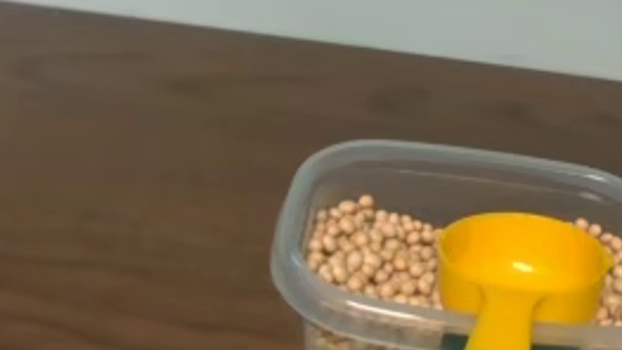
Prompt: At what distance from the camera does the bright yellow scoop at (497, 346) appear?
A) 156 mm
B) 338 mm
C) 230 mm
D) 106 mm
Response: C

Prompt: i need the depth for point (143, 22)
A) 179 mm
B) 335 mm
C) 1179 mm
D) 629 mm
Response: D

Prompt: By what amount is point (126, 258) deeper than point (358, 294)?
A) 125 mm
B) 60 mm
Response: A

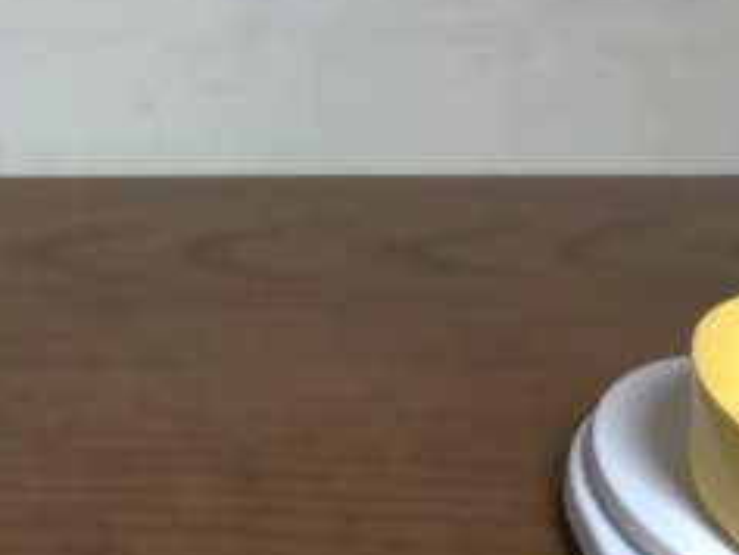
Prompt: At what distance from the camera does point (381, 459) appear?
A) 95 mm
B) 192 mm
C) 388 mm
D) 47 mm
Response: C

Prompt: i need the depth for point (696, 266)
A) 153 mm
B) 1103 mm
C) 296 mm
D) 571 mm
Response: D

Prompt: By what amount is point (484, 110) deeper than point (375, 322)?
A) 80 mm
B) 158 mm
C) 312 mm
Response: B

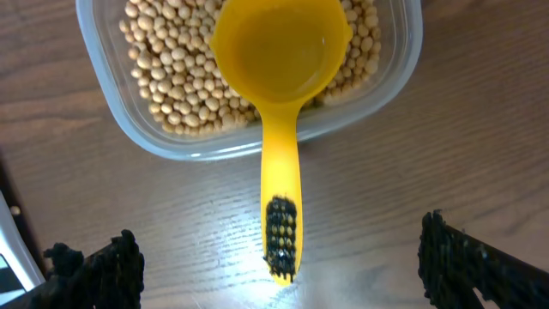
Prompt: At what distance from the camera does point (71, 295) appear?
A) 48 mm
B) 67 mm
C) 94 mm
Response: B

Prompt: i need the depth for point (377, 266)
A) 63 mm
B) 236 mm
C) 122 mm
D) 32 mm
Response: B

